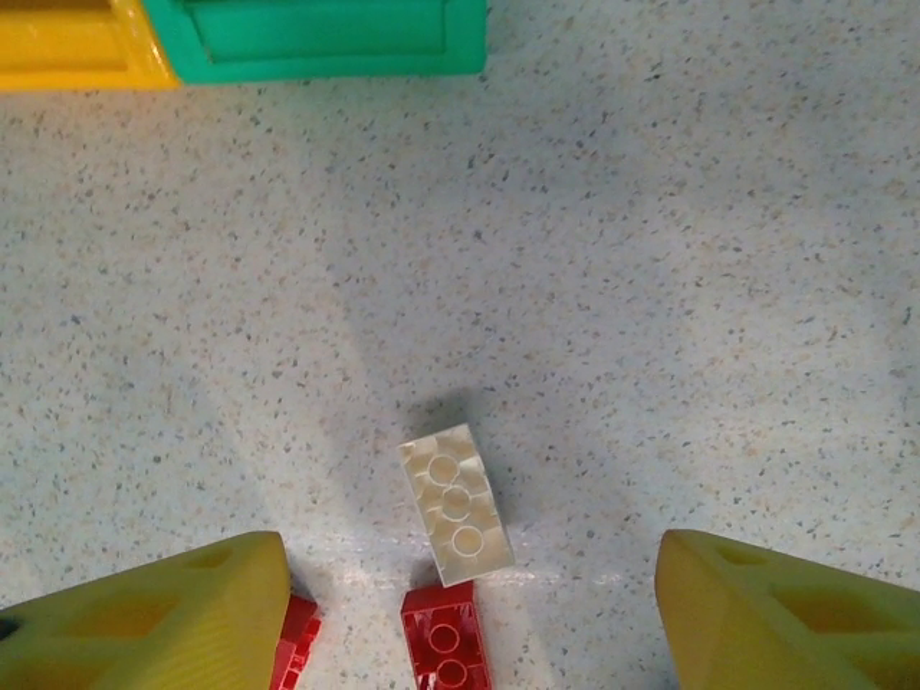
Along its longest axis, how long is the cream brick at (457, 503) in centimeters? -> 6.3 centimetres
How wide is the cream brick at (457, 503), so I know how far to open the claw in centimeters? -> 3.1 centimetres
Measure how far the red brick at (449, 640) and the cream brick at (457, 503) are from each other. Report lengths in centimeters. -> 6.1 centimetres
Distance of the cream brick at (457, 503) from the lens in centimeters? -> 23.6 centimetres
